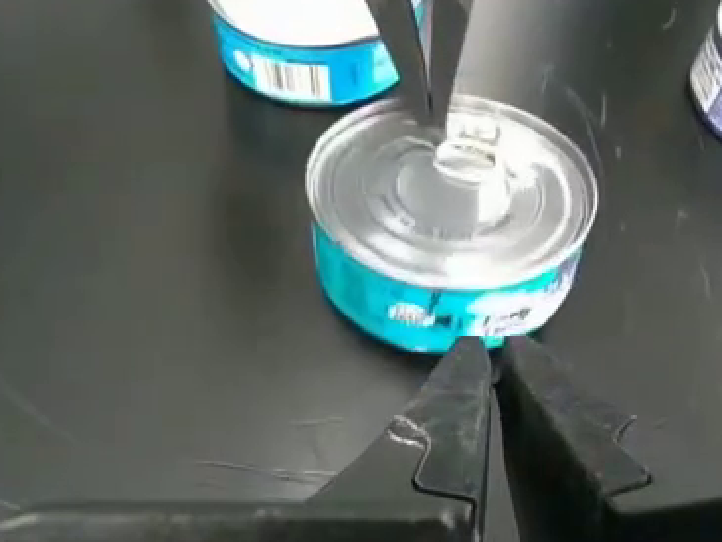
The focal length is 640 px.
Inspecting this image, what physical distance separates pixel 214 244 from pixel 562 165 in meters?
0.116

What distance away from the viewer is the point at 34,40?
27.8 cm

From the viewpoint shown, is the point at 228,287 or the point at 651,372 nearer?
the point at 651,372

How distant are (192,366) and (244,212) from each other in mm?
58

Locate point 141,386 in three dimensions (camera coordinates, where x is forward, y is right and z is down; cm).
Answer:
(19.6, -6.2, 3.3)

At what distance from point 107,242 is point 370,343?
9.4 cm

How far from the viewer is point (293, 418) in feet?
0.622

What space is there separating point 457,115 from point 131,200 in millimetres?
115

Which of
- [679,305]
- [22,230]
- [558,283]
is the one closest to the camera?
[558,283]

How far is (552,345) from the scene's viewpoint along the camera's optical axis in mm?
199

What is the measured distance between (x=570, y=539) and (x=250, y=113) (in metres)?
0.217

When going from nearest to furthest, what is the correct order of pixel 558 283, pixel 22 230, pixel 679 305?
1. pixel 558 283
2. pixel 679 305
3. pixel 22 230

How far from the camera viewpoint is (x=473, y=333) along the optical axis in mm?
180

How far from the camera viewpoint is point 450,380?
86 millimetres

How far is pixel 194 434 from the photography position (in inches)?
7.41

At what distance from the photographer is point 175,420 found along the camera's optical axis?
191 mm

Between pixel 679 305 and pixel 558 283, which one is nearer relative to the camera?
pixel 558 283

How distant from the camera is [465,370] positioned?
9.0 cm

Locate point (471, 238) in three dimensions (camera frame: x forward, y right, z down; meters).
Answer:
(0.178, 0.031, -0.009)

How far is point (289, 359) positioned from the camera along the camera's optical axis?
0.199 m

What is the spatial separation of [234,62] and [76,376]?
0.126 m

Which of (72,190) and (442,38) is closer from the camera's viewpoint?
(442,38)

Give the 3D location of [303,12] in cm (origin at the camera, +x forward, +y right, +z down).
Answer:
(23.8, -2.0, -9.4)
